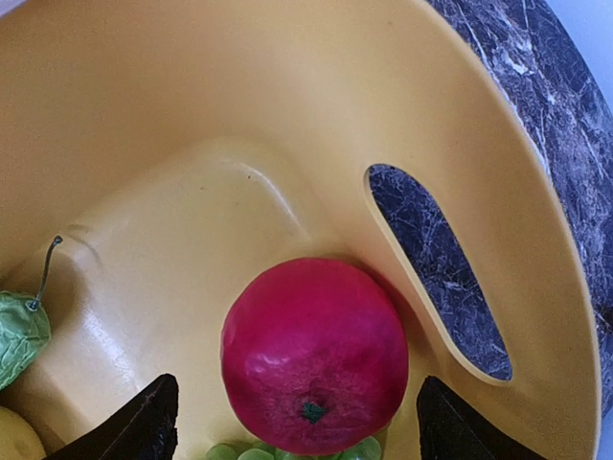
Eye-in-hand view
<question>To drop the wrinkled green gourd out of the shot soonest, which way should the camera pan, right or left?
A: right B: left</question>
<answer>A</answer>
<question>From the camera's perspective, is 'to the left of the red apple' a wrong description of where the wrinkled green gourd is?
A: yes B: no</question>
<answer>B</answer>
